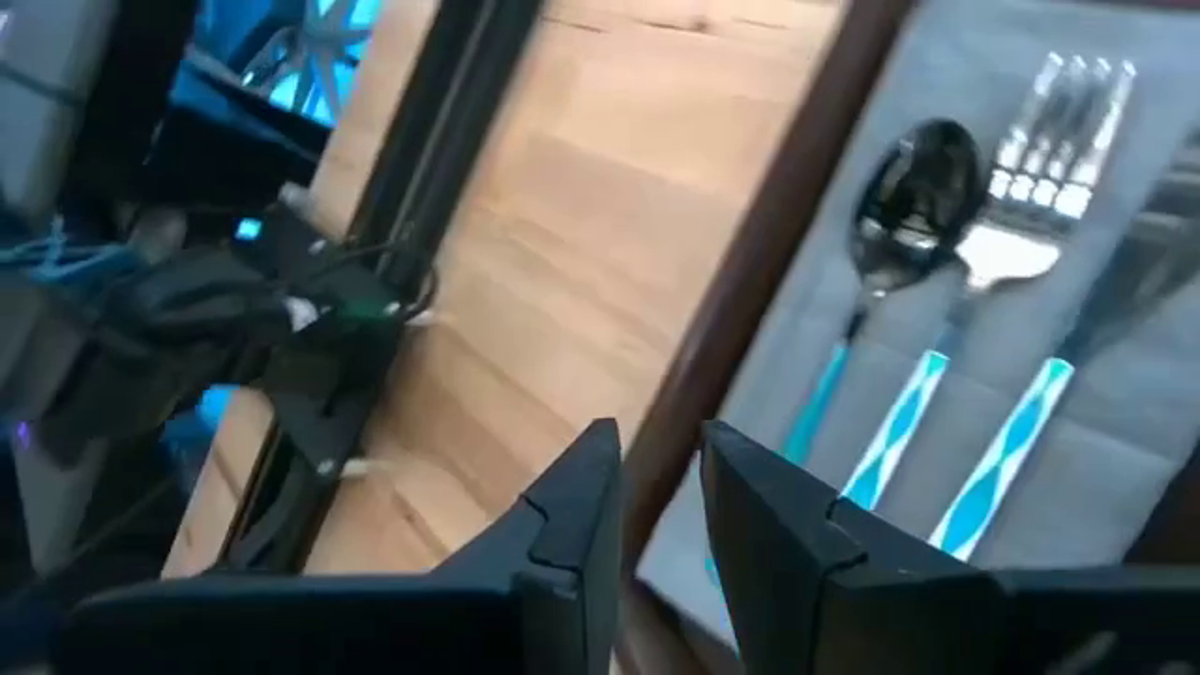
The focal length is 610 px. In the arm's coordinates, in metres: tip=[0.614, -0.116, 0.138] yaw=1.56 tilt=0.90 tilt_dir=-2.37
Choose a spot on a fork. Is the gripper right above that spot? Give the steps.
Fork: pixel (1052, 152)
Going straight down, the gripper lands at: (887, 461)
Offset right in the image ~ 0.055 m
Offset up in the image ~ 0.090 m
Image right, in the arm's axes = (cos(yaw), sin(yaw)) = (cos(1.56), sin(1.56)) = (0.011, 1.000)
Image up, in the arm's axes = (-sin(yaw), cos(yaw)) = (-1.000, 0.011)
Move = offset right * image right + offset up * image up = 0.055 * (0.011, 1.000) + 0.090 * (-1.000, 0.011) = (-0.089, 0.056) m
Target = tip + move = (0.614, -0.116) + (-0.089, 0.056) = (0.525, -0.060) m
Distance to move = sqrt((-0.089)**2 + 0.056**2) = 0.105 m
Lined up (within 0.02 m)? 0.105 >= 0.02, so no
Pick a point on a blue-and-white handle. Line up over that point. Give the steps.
Blue-and-white handle: pixel (964, 524)
Going straight down, the gripper lands at: (887, 461)
Offset right in the image ~ 0.019 m
Offset up in the image ~ -0.018 m
Image right, in the arm's axes = (cos(yaw), sin(yaw)) = (cos(1.56), sin(1.56)) = (0.011, 1.000)
Image up, in the arm's axes = (-sin(yaw), cos(yaw)) = (-1.000, 0.011)
Move = offset right * image right + offset up * image up = 0.019 * (0.011, 1.000) + (-0.018) * (-1.000, 0.011) = (0.018, 0.019) m
Target = tip + move = (0.614, -0.116) + (0.018, 0.019) = (0.632, -0.097) m
Distance to move = sqrt(0.018**2 + 0.019**2) = 0.026 m
Lined up before the move (within 0.02 m)? 0.026 >= 0.02, so no
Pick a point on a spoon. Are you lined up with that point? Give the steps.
Spoon: pixel (923, 194)
Going straight down, the gripper lands at: (887, 461)
Offset right in the image ~ 0.021 m
Offset up in the image ~ 0.083 m
Image right, in the arm's axes = (cos(yaw), sin(yaw)) = (cos(1.56), sin(1.56)) = (0.011, 1.000)
Image up, in the arm's axes = (-sin(yaw), cos(yaw)) = (-1.000, 0.011)
Move = offset right * image right + offset up * image up = 0.021 * (0.011, 1.000) + 0.083 * (-1.000, 0.011) = (-0.083, 0.022) m
Target = tip + move = (0.614, -0.116) + (-0.083, 0.022) = (0.531, -0.094) m
Distance to move = sqrt((-0.083)**2 + 0.022**2) = 0.086 m
Lined up (within 0.02 m)? 0.086 >= 0.02, so no
